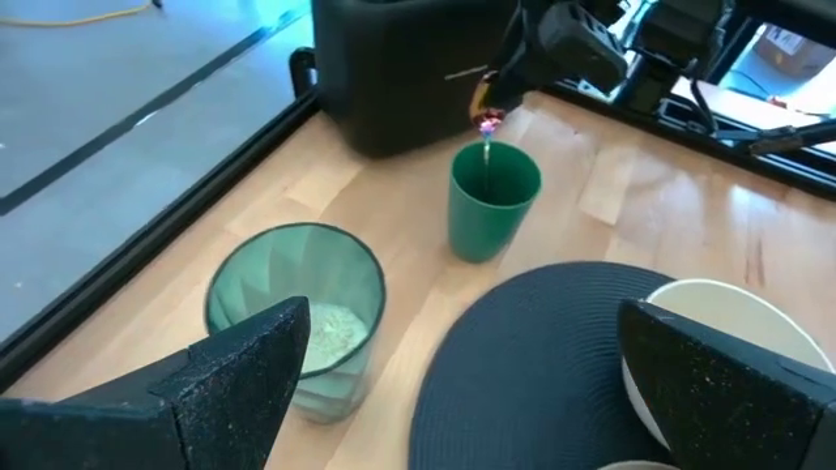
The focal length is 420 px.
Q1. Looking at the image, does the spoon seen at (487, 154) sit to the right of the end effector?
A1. yes

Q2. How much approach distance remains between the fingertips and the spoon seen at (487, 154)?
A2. about 29.1 centimeters

